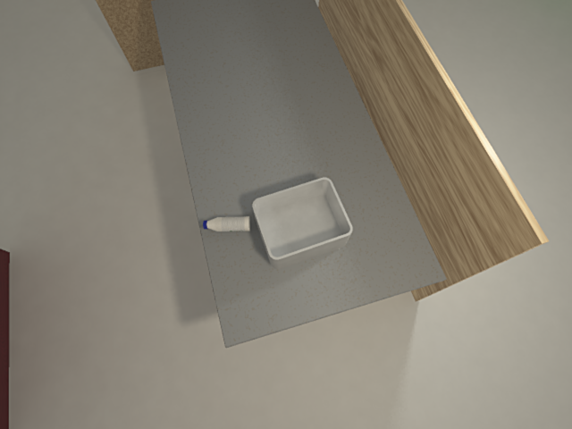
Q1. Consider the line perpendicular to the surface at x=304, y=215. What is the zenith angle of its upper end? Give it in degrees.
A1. 0

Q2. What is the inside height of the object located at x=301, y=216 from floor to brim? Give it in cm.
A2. 11.3

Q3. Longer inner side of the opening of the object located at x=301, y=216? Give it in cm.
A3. 25.2

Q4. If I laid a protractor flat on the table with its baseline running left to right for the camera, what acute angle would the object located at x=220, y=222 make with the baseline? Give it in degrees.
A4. 1

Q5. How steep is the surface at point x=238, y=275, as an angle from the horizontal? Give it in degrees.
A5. 0

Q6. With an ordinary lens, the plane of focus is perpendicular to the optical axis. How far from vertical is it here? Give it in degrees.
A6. 68

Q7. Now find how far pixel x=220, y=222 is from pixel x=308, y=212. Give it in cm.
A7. 30.1

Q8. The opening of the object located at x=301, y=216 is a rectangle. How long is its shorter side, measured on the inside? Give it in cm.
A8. 19.5

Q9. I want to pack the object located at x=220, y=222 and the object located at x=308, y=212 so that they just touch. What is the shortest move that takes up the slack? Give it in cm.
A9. 1.8

